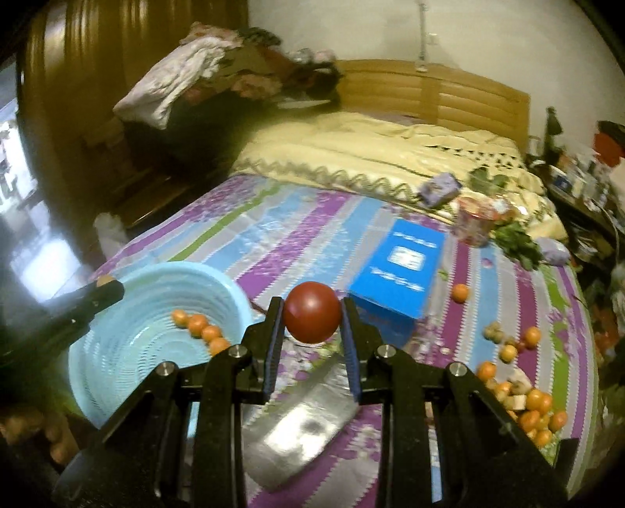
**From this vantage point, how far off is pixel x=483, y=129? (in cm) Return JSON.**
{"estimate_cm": 112.3}

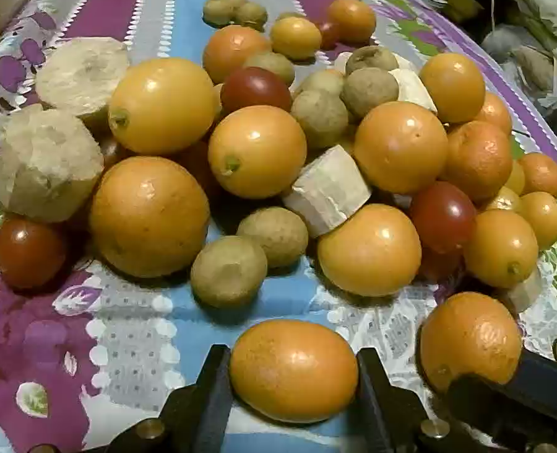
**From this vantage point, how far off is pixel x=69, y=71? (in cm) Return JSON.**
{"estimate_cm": 11.2}

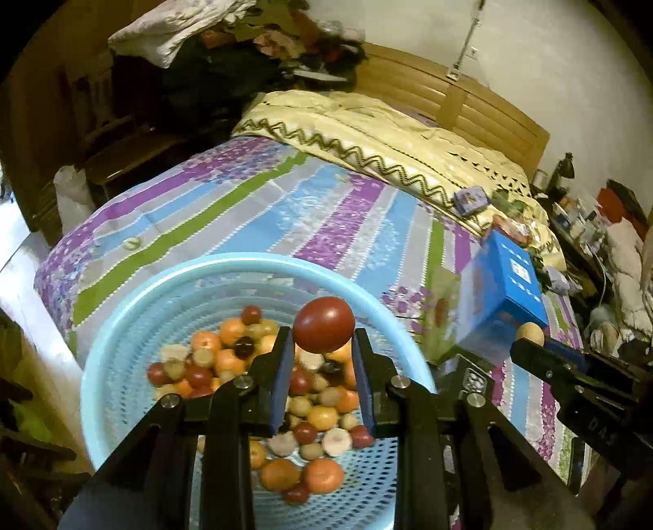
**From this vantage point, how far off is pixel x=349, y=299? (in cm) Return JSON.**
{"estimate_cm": 29.9}

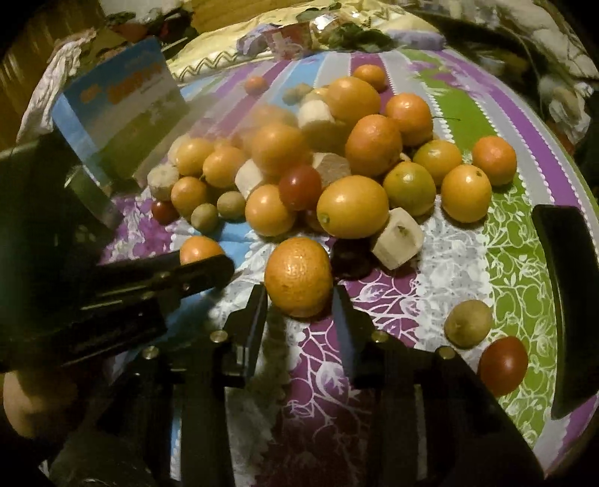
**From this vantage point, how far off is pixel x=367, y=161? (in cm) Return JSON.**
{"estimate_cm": 13.3}

